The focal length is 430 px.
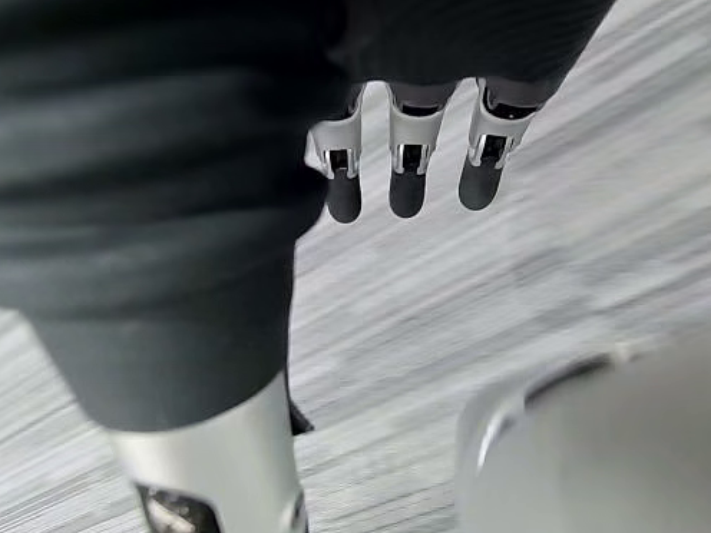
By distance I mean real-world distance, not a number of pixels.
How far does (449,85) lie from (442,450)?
58.2 cm

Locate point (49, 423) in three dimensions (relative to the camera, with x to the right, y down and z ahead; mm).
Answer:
(-694, 356, 1026)

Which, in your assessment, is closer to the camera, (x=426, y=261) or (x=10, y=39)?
(x=10, y=39)

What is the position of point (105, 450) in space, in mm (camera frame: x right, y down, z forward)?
(-512, 377, 926)

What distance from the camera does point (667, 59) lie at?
52.9 cm

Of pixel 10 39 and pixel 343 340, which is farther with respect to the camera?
pixel 343 340

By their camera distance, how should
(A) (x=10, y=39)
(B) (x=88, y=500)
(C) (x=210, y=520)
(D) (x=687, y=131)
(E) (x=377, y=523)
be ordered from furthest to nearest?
1. (B) (x=88, y=500)
2. (E) (x=377, y=523)
3. (D) (x=687, y=131)
4. (C) (x=210, y=520)
5. (A) (x=10, y=39)

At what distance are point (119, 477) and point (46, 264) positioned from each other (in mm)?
1040

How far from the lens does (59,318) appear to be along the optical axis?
5.2 centimetres

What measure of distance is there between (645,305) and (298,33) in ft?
1.92

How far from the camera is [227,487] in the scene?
0.06m

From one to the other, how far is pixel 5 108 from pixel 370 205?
2.243 ft

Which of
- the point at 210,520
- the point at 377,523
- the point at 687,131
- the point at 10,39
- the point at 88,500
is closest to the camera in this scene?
the point at 10,39

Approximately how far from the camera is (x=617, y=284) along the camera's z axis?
524mm

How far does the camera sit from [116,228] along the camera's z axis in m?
0.05

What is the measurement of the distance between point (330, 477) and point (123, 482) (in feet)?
1.56

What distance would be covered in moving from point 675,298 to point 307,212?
1.894 feet

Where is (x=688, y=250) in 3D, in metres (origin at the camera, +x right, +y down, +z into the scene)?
(0.391, -0.019, 0.494)

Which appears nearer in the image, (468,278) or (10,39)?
(10,39)

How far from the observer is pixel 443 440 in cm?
60.6

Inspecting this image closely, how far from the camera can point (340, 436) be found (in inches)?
26.81

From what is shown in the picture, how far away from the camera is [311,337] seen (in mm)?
728

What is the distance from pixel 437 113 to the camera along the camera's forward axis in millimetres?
145
